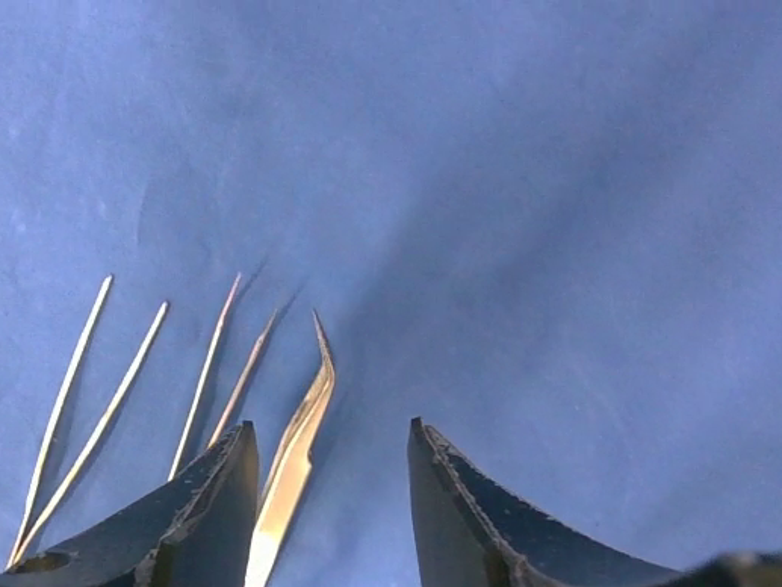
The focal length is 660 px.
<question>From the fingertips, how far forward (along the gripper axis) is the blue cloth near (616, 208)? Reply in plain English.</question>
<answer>The forward offset of the blue cloth near (616, 208) from the gripper's fingertips along the approach axis is 2.1 inches.</answer>
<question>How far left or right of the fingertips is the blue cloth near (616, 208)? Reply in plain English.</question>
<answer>For the fingers to line up with the blue cloth near (616, 208), the hand should shift 2.8 inches to the right.</answer>
